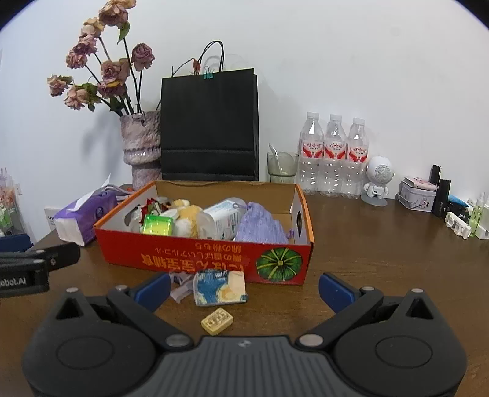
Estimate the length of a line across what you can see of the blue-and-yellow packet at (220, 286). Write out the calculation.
True size ≈ 6.6 cm
Endpoints: (192, 289), (245, 284)
Size in the image = √((245 − 192)² + (289 − 284)²) = 53 px
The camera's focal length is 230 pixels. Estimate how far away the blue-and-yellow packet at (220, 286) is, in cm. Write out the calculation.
Depth = focal length × true size / size in the image = 230 × 6.6 / 53 = 28.6 cm
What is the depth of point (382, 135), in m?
0.526
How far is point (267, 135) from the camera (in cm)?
59.8
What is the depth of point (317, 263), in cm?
33.7
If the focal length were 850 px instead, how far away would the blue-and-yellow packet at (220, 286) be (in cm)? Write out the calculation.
Depth = focal length × true size / size in the image = 850 × 6.6 / 53 = 105.8 cm
